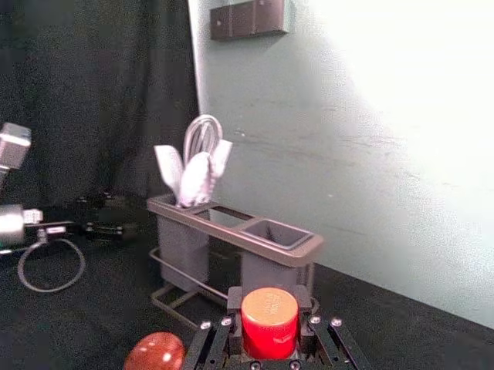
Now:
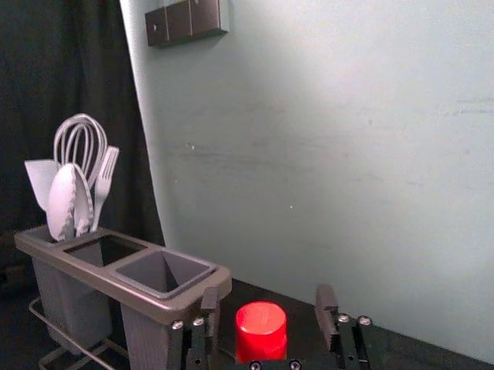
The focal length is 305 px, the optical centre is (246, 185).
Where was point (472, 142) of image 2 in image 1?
out of view
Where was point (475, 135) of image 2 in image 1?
out of view
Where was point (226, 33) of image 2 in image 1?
[286, 34]
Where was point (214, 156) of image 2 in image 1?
[263, 144]
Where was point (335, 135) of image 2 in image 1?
[379, 135]
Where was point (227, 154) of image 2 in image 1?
[275, 143]
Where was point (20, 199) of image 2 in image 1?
[95, 170]
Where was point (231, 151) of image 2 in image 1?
[279, 141]
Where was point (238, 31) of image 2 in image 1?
[298, 33]
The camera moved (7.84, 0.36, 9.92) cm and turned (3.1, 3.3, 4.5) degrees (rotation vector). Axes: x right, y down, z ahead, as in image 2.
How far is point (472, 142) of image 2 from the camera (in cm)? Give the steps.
In image 1: out of view, so can't triangulate
Depth by eye ≈ 52.9 cm
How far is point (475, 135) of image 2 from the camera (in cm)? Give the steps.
In image 1: out of view, so can't triangulate
Depth by eye ≈ 52.3 cm
